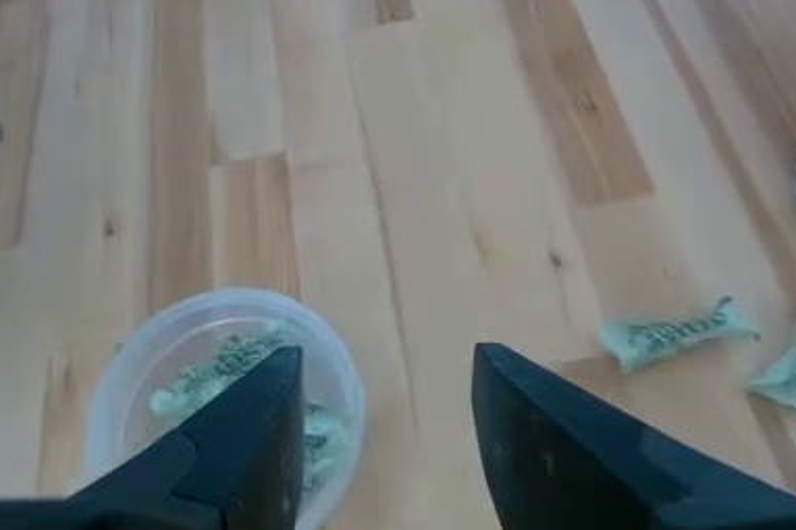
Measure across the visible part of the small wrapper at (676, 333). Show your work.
True span ≈ 5.5 cm
Endpoints: (607, 349), (743, 319)
Apparent span = sqrt((743 - 607)^2 + (349 - 319)^2) = 139 px
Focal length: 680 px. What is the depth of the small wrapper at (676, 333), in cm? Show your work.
Distance from the camera = focal length * true span / apparent span = 680 * 5.5 / 139 = 26.9 cm
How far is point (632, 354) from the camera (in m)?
0.278
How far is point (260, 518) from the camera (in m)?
0.069
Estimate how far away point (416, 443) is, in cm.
28.6
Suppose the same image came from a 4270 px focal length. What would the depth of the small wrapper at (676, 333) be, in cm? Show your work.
Distance from the camera = focal length * true span / apparent span = 4270 * 5.5 / 139 = 169.0 cm
